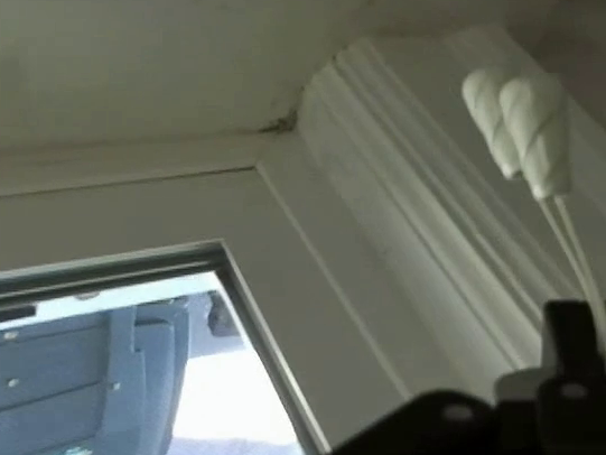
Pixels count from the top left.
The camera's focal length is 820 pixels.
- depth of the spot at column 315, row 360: 301mm.
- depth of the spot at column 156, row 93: 355mm.
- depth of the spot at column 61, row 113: 344mm.
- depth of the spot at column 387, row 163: 337mm.
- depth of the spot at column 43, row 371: 1403mm.
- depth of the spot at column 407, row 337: 311mm.
